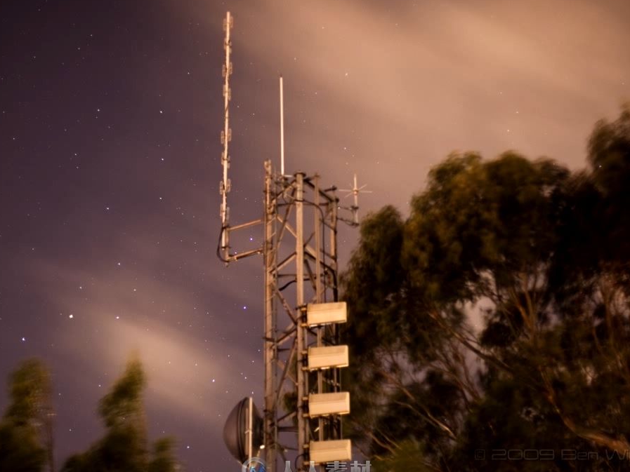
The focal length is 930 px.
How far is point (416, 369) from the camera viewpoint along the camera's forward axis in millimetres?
18786

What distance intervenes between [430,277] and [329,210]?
2.96 meters

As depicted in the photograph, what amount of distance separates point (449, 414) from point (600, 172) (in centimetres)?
670

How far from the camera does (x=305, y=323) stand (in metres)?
13.5

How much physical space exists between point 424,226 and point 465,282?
4.20ft

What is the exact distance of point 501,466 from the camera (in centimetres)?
1724

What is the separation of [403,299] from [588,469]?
16.8ft

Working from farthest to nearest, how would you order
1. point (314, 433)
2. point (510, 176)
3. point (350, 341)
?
point (350, 341) → point (510, 176) → point (314, 433)

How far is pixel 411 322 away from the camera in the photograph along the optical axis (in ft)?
59.7

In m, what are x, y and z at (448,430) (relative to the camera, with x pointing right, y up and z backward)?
(2.67, -3.90, -18.69)

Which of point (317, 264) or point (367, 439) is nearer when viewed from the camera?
point (317, 264)

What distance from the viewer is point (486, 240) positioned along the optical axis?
15819mm

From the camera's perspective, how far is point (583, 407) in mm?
15105

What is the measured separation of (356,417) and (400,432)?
3.20 feet

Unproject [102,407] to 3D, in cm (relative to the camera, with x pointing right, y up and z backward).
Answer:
(-185, -149, -811)

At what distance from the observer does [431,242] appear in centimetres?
1671

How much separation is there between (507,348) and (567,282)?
160cm

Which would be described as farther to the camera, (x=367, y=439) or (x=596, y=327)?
(x=367, y=439)

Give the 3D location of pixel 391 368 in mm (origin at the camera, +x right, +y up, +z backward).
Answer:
(1568, -2718, -19140)

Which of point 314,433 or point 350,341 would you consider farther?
point 350,341

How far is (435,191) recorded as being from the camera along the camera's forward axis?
1670 centimetres

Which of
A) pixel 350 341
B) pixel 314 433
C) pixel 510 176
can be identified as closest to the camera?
pixel 314 433

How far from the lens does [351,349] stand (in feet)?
63.2
